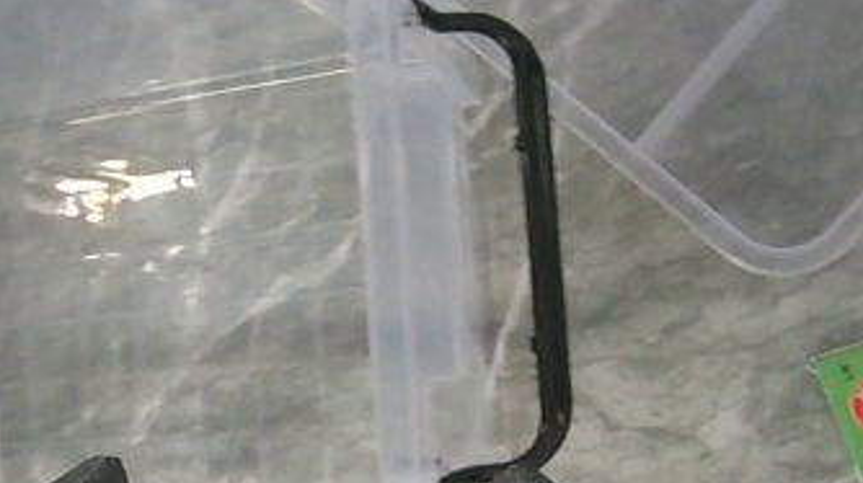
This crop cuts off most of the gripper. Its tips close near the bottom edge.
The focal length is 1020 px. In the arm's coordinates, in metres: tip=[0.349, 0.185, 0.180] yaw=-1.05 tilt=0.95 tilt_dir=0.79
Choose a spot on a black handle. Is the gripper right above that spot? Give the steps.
Black handle: pixel (530, 145)
Going straight down, the gripper lands at: (430, 449)
Gap right in the image ≈ 0.012 m
Gap up in the image ≈ 0.069 m
Image right, in the arm's axes = (cos(yaw), sin(yaw)) = (cos(-1.05), sin(-1.05)) = (0.498, -0.867)
Image up, in the arm's axes = (-sin(yaw), cos(yaw)) = (0.867, 0.498)
Move = gap right × image right + gap up × image up = 0.012 × (0.498, -0.867) + 0.069 × (0.867, 0.498) = (0.066, 0.024) m
New position = tip + move = (0.349, 0.185) + (0.066, 0.024) = (0.415, 0.209) m
Length of the move = √(0.066² + 0.024²) = 0.070 m
Lined up (within 0.02 m)? 0.070 ≥ 0.02, so no
